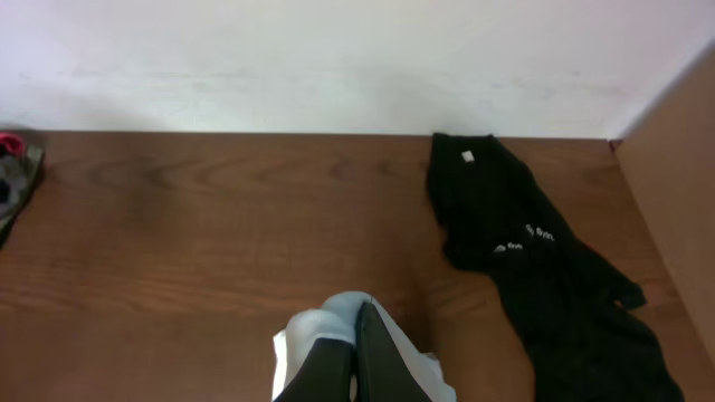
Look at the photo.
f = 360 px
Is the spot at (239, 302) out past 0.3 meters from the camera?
Yes.
